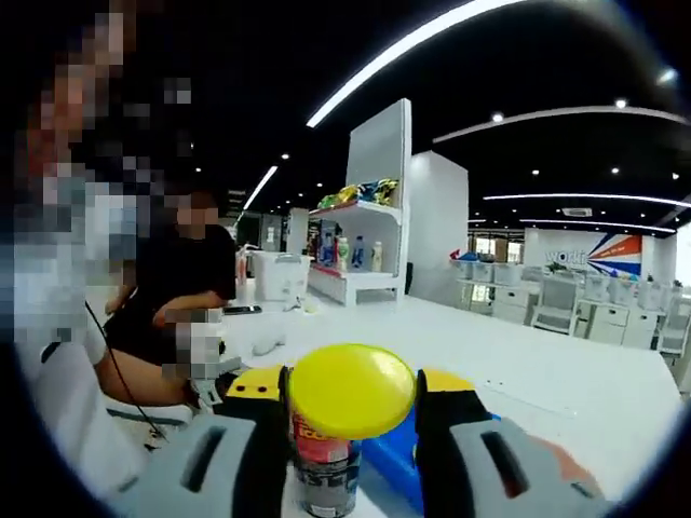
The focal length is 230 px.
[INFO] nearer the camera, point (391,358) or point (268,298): point (391,358)
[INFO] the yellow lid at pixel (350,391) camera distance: 8.7 cm
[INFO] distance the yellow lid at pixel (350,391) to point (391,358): 2.7 cm
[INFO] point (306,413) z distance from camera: 7.7 cm
